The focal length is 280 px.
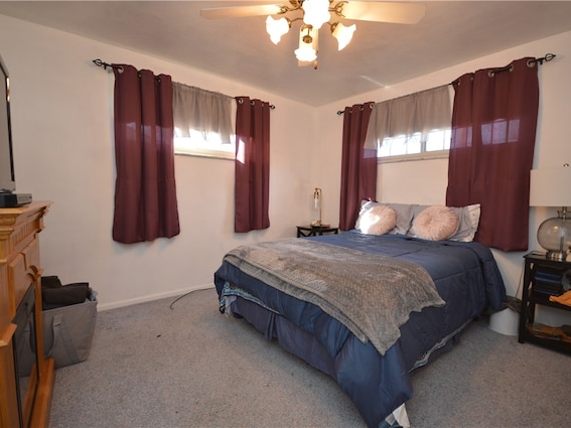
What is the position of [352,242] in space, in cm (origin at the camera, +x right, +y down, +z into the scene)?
(62, 26, 254)

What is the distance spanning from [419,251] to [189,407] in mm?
1882

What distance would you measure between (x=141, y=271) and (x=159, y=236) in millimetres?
392

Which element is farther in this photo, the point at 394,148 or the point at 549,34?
the point at 394,148

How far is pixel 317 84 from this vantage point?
3356 mm

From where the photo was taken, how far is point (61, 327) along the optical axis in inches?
68.8

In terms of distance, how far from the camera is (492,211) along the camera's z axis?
2.50 m

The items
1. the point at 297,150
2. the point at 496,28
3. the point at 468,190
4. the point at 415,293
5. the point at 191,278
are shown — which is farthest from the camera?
the point at 297,150

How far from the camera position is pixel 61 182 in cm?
240

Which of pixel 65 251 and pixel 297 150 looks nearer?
pixel 65 251

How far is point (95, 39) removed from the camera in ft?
8.14

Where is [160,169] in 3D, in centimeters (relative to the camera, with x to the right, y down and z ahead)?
(-128, -45, 284)

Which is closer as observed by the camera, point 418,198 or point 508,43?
point 508,43

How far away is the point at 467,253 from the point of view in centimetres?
221

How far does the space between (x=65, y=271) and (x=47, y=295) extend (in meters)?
0.78

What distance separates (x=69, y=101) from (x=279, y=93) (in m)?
2.28

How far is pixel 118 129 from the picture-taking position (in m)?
2.56

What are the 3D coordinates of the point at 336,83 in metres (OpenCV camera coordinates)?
(0.62, -1.57, 3.31)

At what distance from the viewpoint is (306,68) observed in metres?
2.95

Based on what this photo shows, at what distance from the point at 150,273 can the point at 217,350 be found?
1338 mm

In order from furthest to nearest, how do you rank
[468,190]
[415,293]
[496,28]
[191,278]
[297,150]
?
[297,150] > [191,278] > [468,190] > [496,28] > [415,293]

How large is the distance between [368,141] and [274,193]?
4.63 feet

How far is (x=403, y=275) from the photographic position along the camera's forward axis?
5.13 feet
